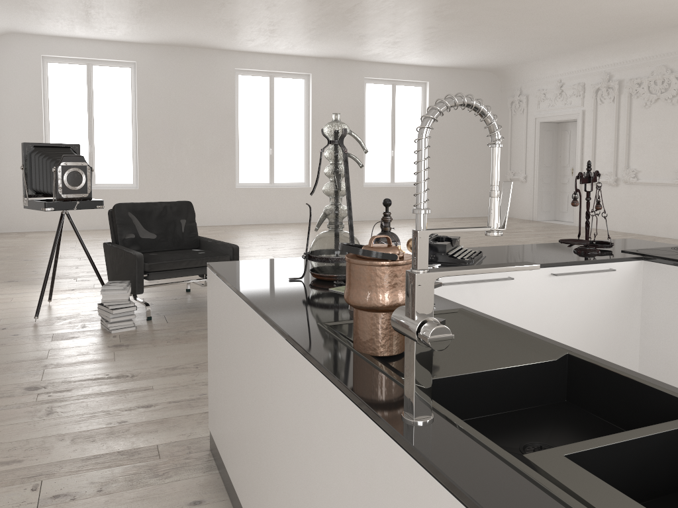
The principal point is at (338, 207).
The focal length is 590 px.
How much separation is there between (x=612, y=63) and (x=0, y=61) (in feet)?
39.9

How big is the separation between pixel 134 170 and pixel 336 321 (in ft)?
37.8

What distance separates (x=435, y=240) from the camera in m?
2.95

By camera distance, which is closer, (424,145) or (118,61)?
(424,145)

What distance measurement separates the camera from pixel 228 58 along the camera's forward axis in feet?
41.9

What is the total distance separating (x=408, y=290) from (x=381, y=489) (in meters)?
0.36

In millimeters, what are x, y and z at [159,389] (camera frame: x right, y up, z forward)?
(-1062, -1084, 3470)

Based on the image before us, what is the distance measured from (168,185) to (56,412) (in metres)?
9.67

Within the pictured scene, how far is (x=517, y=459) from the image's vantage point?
89 centimetres

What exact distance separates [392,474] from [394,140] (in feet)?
45.3

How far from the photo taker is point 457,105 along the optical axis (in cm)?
102

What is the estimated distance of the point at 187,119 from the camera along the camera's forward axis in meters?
12.5

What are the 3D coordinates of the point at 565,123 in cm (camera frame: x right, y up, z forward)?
(551, 204, 1423)

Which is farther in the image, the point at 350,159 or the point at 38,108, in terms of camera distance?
the point at 350,159

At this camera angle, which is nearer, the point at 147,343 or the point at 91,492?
the point at 91,492

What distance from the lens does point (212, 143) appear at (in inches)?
502

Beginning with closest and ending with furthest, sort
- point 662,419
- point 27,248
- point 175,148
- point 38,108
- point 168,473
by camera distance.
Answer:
point 662,419 < point 168,473 < point 27,248 < point 38,108 < point 175,148

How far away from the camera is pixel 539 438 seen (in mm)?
1223

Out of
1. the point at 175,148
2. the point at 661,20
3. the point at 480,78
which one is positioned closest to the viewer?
the point at 661,20

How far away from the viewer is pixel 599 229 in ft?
41.3

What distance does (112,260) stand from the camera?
17.6ft

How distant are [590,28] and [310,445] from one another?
10.9 meters

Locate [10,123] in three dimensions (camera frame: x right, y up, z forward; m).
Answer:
(-6.32, 1.61, 11.25)
